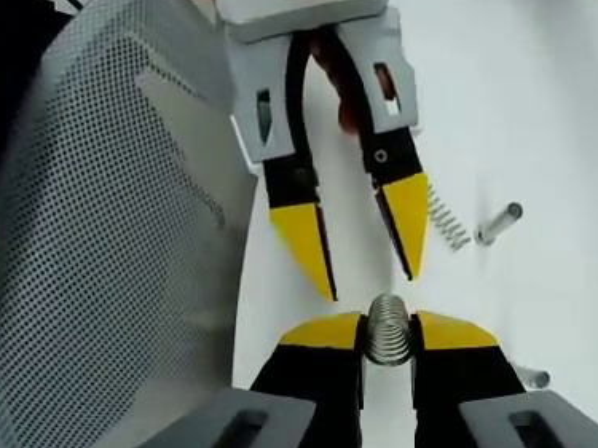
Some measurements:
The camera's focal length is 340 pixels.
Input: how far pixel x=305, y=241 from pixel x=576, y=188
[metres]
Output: Just about 0.239 metres.
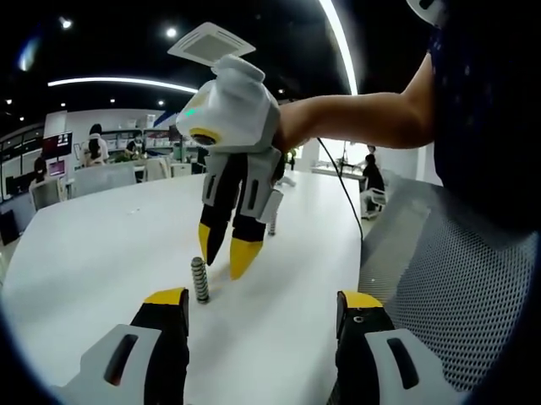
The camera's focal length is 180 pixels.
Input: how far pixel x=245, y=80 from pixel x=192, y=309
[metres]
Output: Just about 0.224 metres.
